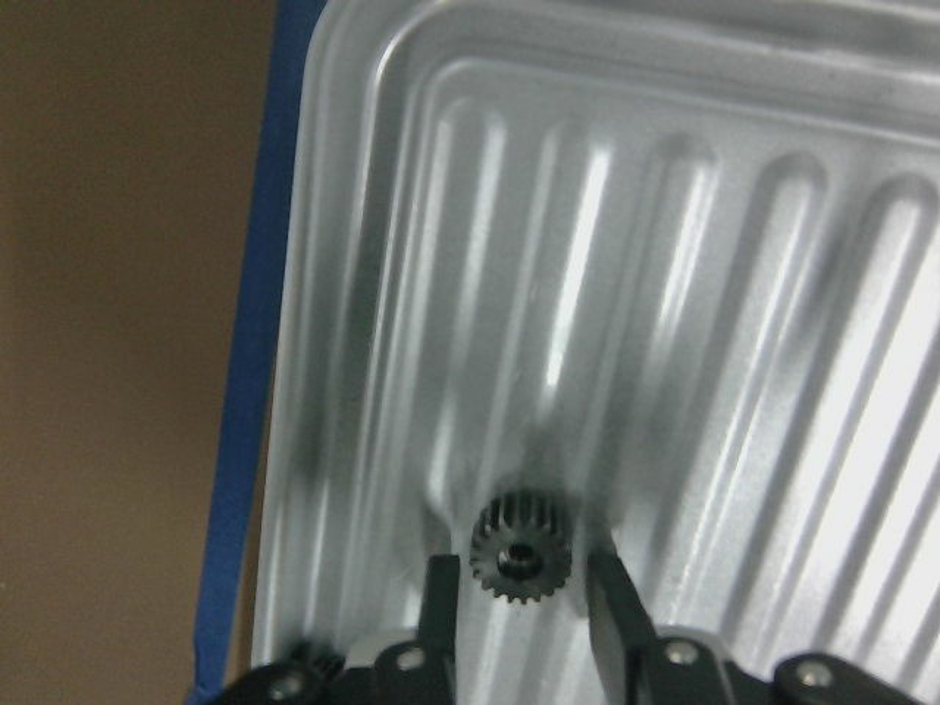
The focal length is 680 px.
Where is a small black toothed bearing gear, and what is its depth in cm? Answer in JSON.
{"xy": [520, 547], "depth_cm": 15.0}
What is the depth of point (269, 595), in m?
0.168
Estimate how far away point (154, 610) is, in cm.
18.2
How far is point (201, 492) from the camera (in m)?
0.169
